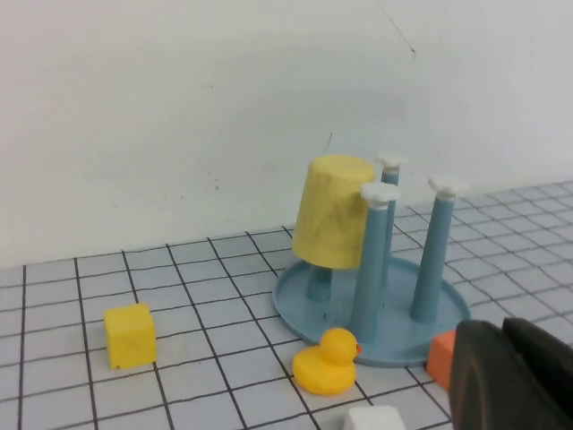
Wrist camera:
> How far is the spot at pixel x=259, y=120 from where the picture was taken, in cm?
58 cm
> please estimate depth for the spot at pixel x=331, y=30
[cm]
58 cm
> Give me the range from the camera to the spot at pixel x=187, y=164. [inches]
22 in
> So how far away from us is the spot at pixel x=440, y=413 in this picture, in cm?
40 cm
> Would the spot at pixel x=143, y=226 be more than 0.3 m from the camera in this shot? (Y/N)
Y
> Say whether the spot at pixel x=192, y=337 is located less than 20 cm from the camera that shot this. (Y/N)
N
